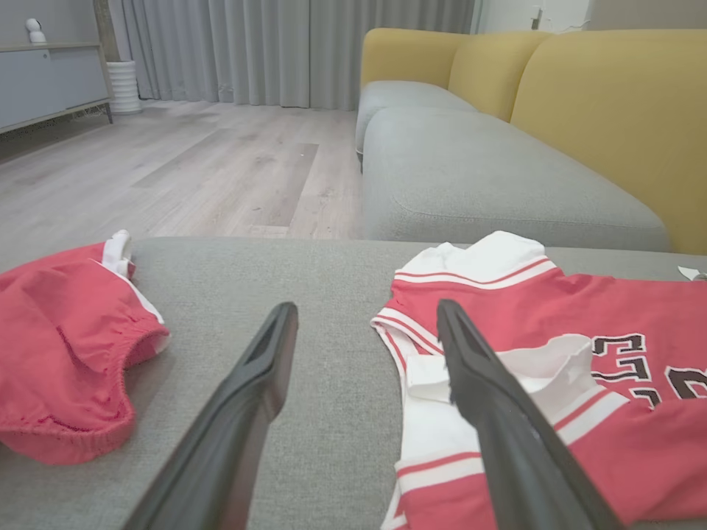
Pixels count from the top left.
[request] Is distance camera to the yellow backrest located at 667,132 smaller than 200 centimeters?
[reply] Yep
[request] Order the surface at 463,124 and the surface at 446,83 by distance to the camera: which is closest?
[reply] The surface at 463,124
[request] In this image, which is closer: the surface at 159,110 or the surface at 518,215?
[reply] The surface at 518,215
